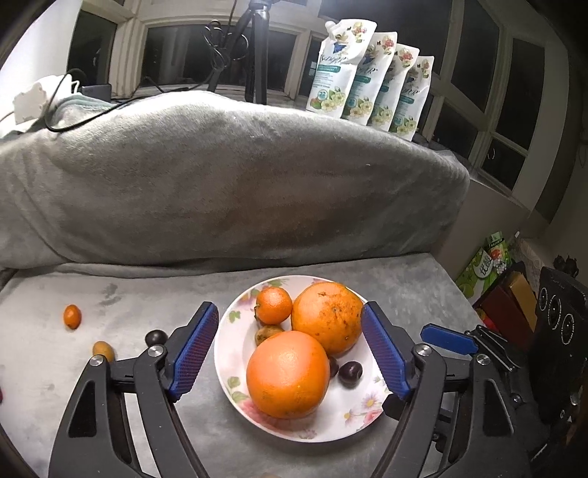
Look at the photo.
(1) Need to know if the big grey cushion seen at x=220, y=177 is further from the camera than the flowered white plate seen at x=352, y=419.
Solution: yes
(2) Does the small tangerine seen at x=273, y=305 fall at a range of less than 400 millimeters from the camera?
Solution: yes
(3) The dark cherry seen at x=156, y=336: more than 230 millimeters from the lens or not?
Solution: no
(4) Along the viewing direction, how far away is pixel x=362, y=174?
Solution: 252 millimeters
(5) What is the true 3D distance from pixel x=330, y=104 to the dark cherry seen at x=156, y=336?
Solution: 440 millimeters
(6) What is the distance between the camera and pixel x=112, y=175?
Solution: 158 millimeters
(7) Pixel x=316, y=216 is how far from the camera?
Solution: 268 millimeters
